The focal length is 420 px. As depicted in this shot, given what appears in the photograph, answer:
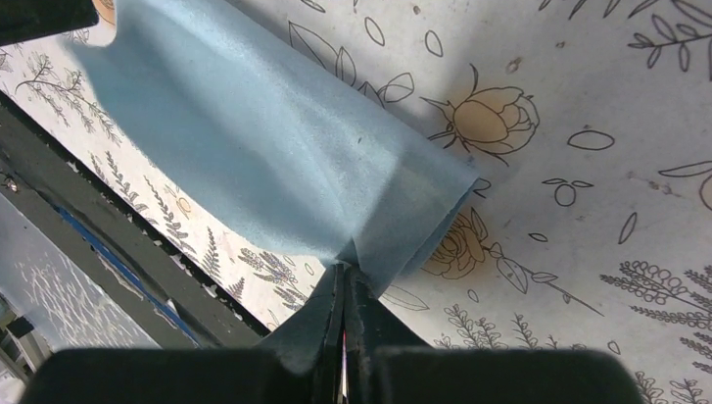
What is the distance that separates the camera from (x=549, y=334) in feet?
0.386

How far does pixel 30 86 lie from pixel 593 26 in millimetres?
264

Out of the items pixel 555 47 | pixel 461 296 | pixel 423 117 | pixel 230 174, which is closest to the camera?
pixel 555 47

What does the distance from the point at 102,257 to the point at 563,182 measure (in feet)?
0.948

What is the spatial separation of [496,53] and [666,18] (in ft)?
0.096

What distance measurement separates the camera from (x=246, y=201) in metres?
0.158

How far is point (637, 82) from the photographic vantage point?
80 millimetres

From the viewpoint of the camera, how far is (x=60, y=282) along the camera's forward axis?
38.7 centimetres

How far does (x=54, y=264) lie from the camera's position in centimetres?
36.6

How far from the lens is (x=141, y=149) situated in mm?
182

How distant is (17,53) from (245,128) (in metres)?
0.161

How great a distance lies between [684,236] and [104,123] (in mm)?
222

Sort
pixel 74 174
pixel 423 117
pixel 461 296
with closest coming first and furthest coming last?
pixel 423 117 < pixel 461 296 < pixel 74 174

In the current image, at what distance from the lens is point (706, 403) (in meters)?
0.102

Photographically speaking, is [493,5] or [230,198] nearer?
[493,5]

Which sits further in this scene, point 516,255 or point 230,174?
point 230,174

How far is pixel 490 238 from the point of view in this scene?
0.373ft

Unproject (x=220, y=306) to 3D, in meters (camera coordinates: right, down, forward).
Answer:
(-0.073, 0.056, 0.223)

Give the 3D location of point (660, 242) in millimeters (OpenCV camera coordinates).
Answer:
(65, 9, 91)

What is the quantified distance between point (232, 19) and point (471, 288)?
105 mm

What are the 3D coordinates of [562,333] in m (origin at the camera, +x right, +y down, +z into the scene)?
(0.057, 0.036, 0.115)

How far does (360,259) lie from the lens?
0.137 meters

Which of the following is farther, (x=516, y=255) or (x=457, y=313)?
(x=457, y=313)
